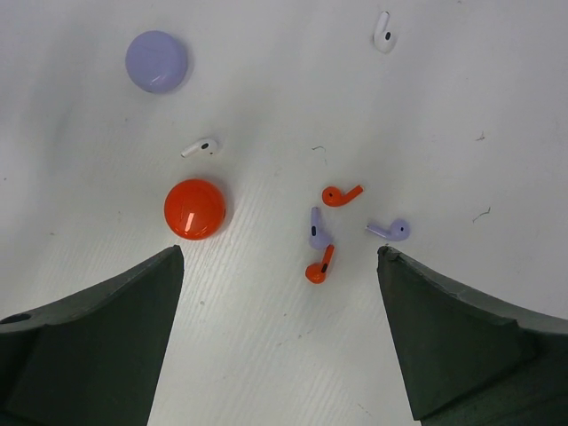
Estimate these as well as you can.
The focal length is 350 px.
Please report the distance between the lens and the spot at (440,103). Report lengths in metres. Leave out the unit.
0.267
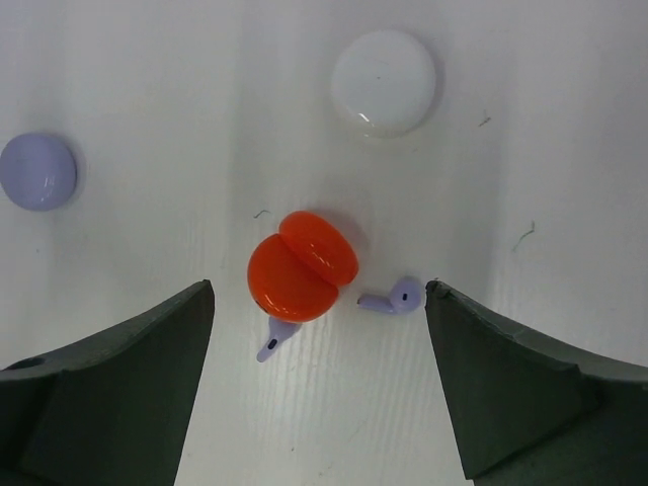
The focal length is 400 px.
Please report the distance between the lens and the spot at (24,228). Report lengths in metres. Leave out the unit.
0.267
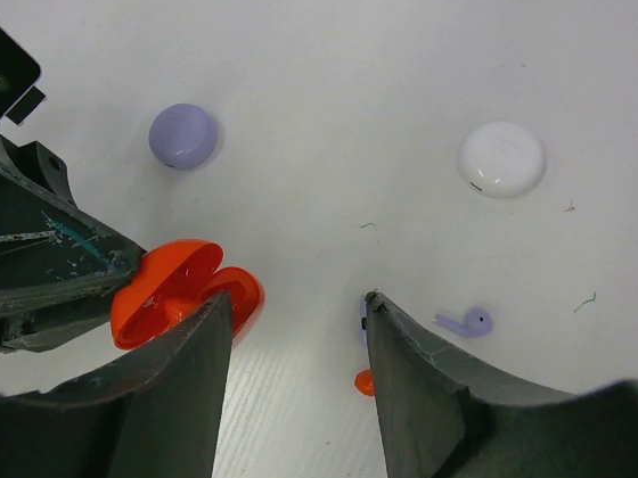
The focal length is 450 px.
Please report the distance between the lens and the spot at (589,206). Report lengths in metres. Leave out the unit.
0.276
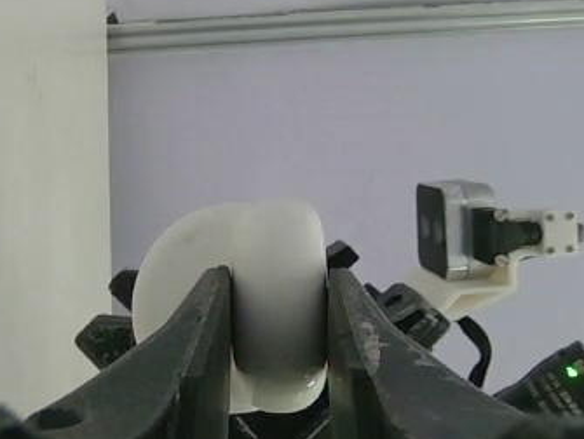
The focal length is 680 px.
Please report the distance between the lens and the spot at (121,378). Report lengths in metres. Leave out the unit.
0.089
